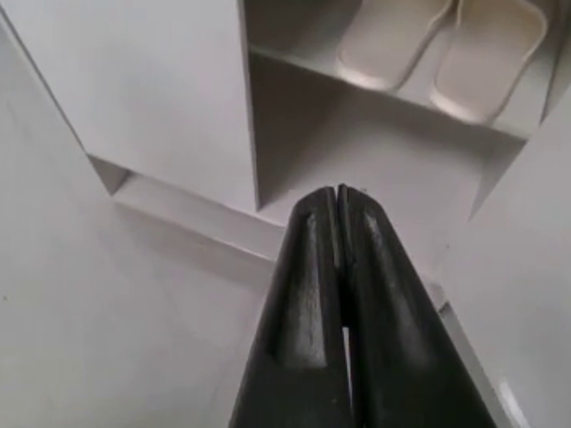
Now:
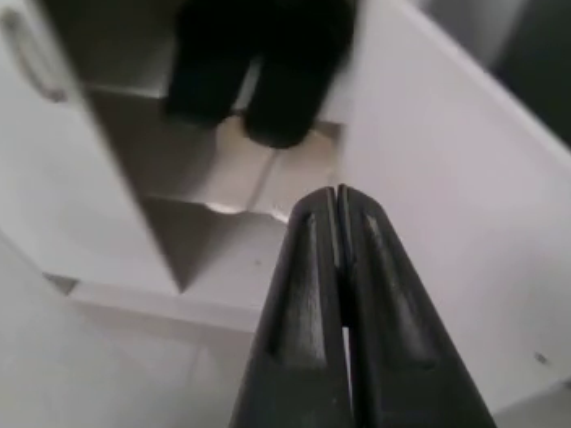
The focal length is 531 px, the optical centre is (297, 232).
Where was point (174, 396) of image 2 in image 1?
[217, 341]
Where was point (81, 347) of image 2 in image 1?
[116, 260]
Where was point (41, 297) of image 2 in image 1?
[80, 193]
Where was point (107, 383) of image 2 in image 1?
[139, 309]
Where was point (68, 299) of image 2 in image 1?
[114, 199]
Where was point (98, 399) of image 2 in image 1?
[123, 326]
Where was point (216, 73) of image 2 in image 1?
out of view
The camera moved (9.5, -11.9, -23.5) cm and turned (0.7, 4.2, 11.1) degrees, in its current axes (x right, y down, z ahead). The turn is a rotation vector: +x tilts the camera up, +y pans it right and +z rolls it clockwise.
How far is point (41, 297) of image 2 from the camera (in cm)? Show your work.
Match in image 1: (80, 193)
Lens distortion: small
Without the rotation = (80, 193) rotated by (-0.7, -4.2, -11.1) degrees = (30, 246)
Shift in y = 246 - 297 = -51 px
Pixels from centre = 246 - 232 = 14 px
Depth = (focal length · move down - pixels from centre · move ahead) / shift = (531 · (-11.9) - 14 · (-23.5)) / (-51) = (-6318.9 - (-329)) / (-51) = -5989.9 / (-51) = 117.4 cm
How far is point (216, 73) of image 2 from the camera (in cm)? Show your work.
Match in image 1: out of view, so can't triangulate
Estimated depth ≈ 63.4 cm
